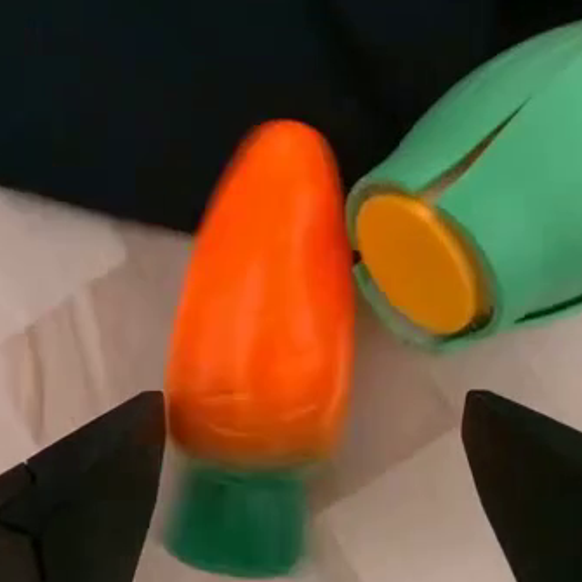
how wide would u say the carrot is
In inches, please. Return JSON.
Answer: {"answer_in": 1.4}
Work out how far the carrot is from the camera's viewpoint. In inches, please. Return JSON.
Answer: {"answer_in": 4.1}
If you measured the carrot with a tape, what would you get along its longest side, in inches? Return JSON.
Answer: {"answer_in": 3.6}
